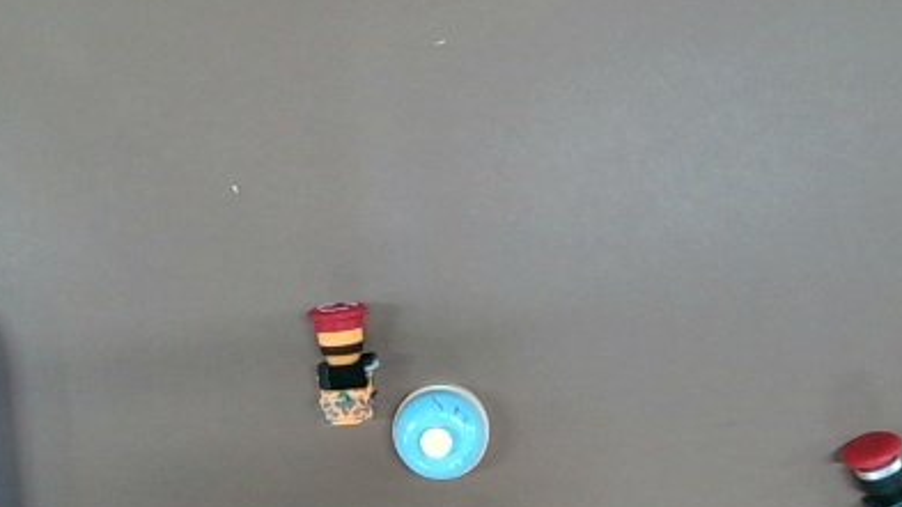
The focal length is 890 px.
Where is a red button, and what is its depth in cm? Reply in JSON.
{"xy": [871, 450], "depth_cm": 56.6}
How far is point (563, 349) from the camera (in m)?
0.59
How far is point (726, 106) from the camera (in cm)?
57.2
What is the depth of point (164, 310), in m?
0.61
